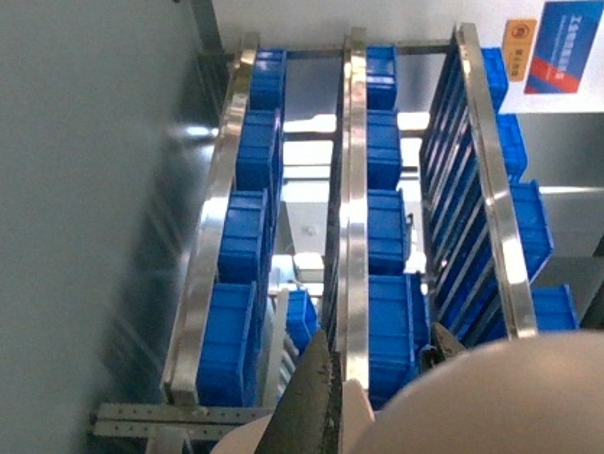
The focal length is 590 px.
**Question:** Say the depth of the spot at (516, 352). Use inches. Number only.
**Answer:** 2.9

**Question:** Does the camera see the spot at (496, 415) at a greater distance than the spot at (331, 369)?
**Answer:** No

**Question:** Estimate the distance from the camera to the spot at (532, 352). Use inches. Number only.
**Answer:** 2.8

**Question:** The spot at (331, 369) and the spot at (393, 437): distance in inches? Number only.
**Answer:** 1.3

